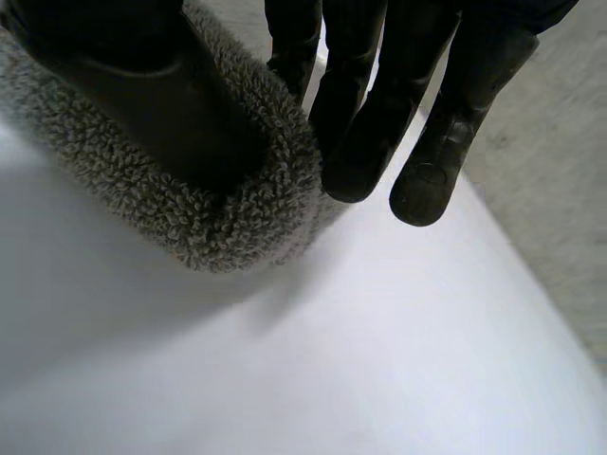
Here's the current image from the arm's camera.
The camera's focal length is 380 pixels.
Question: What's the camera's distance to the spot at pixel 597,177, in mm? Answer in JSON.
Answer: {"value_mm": 525}

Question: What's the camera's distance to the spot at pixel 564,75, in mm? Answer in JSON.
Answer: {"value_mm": 522}

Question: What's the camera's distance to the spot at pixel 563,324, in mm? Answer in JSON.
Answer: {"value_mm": 561}

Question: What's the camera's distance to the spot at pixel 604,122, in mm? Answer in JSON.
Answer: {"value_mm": 509}

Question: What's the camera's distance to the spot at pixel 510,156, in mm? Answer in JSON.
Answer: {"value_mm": 577}

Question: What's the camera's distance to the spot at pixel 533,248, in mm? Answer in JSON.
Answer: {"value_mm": 585}

